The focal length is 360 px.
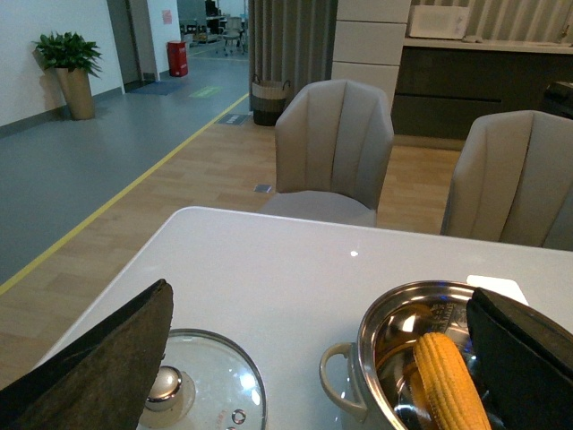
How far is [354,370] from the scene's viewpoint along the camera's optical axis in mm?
360

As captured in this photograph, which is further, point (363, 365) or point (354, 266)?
point (354, 266)

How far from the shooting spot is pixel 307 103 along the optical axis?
1323mm

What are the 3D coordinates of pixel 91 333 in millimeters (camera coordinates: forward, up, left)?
(75, -24, 41)

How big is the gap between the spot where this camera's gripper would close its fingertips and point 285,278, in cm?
56.2

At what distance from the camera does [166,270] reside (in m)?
0.67

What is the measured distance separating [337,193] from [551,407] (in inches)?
56.75

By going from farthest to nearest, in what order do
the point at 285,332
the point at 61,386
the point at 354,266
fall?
the point at 354,266
the point at 285,332
the point at 61,386

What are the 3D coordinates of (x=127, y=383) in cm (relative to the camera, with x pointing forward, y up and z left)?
(7.7, -3.6, 3.5)

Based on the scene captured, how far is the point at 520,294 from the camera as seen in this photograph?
63.2 centimetres

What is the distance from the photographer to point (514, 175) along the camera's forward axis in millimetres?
1072

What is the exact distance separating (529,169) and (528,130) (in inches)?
4.53

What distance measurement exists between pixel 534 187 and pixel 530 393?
47.33 inches

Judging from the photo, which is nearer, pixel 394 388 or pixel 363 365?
pixel 363 365

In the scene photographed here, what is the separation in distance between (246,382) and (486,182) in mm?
971

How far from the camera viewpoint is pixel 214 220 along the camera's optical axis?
823 millimetres

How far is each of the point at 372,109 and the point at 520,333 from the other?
1253 millimetres

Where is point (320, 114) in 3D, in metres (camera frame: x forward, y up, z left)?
(1.327, 0.395, -0.129)

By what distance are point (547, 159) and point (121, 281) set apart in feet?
3.75

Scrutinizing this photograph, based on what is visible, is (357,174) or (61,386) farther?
(357,174)

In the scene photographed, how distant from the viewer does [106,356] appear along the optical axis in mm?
70

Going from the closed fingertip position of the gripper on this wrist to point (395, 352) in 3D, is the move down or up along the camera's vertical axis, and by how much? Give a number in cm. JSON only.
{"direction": "down", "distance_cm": 13.3}

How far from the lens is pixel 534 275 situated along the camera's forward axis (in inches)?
26.67

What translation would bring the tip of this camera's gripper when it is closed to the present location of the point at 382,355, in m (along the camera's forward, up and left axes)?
(0.302, -0.131, -0.100)

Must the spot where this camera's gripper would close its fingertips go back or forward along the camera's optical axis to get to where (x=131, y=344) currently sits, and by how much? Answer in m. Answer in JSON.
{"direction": "back", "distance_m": 0.025}

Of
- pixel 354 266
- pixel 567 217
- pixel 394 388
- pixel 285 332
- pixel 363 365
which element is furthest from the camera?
pixel 567 217

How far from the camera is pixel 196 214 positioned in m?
0.85
